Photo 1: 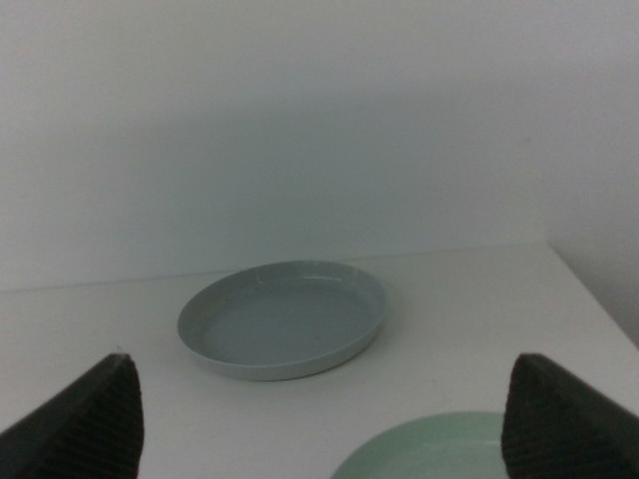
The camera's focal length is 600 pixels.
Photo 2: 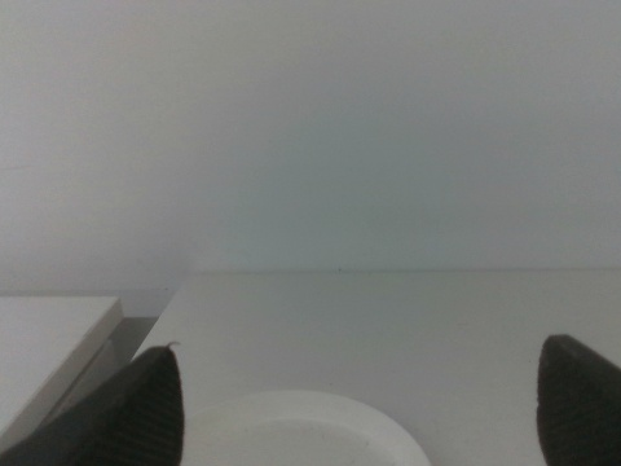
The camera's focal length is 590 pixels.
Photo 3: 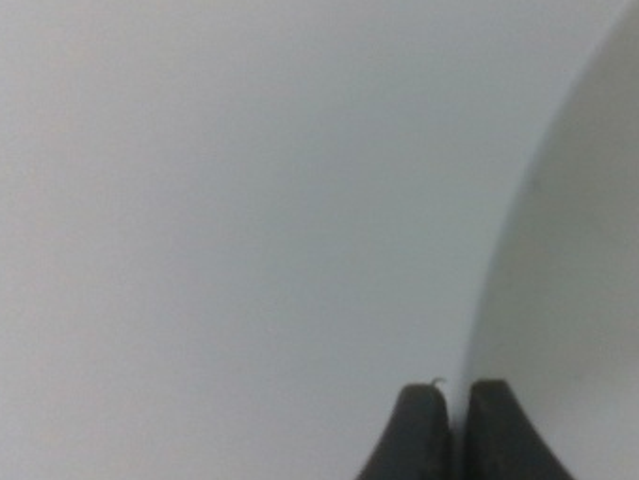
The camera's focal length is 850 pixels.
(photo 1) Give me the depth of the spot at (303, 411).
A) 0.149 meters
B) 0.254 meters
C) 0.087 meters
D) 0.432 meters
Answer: D) 0.432 meters
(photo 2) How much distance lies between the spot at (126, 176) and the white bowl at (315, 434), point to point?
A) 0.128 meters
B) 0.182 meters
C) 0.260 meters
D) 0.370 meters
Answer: D) 0.370 meters
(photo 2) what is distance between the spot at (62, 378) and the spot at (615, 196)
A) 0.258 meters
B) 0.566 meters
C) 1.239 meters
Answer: B) 0.566 meters
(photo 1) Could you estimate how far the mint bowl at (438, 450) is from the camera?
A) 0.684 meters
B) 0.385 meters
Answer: B) 0.385 meters
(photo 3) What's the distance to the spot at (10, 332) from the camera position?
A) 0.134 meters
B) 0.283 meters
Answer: B) 0.283 meters
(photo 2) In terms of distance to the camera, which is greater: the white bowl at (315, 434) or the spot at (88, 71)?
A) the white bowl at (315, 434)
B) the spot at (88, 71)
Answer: B) the spot at (88, 71)
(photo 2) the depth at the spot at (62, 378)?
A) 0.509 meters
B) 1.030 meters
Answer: A) 0.509 meters
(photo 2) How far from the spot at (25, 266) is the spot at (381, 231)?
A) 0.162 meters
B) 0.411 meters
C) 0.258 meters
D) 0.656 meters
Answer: B) 0.411 meters
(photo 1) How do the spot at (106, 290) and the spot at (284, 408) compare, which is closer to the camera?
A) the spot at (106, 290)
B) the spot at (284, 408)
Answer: B) the spot at (284, 408)
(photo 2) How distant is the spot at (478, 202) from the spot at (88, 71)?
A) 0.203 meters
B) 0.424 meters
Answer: B) 0.424 meters
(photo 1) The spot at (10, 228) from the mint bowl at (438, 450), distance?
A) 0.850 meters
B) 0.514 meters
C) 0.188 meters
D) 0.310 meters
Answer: B) 0.514 meters
